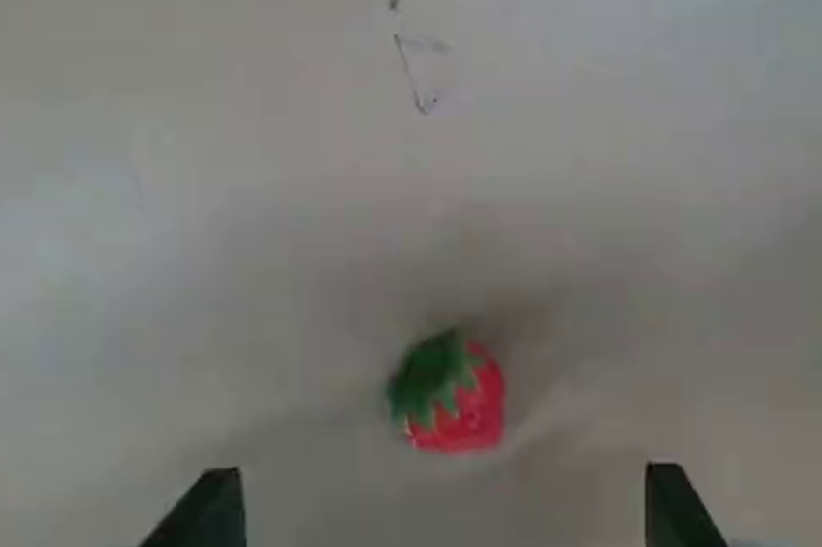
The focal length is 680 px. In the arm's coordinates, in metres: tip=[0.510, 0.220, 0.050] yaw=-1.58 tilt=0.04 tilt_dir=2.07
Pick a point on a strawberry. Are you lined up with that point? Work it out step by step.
Strawberry: at (447, 386)
Where the gripper would land: (458, 426)
Offset right in the image ≈ -0.003 m
Offset up in the image ≈ 0.011 m
Image right, in the arm's axes = (cos(yaw), sin(yaw)) = (cos(-1.58), sin(-1.58)) = (-0.009, -1.000)
Image up, in the arm's axes = (-sin(yaw), cos(yaw)) = (1.000, -0.009)
Move = offset right × image right + offset up × image up = -0.003 × (-0.009, -1.000) + 0.011 × (1.000, -0.009) = (0.011, 0.003) m
Target = tip + move = (0.510, 0.220) + (0.011, 0.003) = (0.521, 0.223) m
Distance to move = √(0.011² + 0.003²) = 0.011 m
Lined up (within 0.02 m)? 0.011 < 0.02, so yes
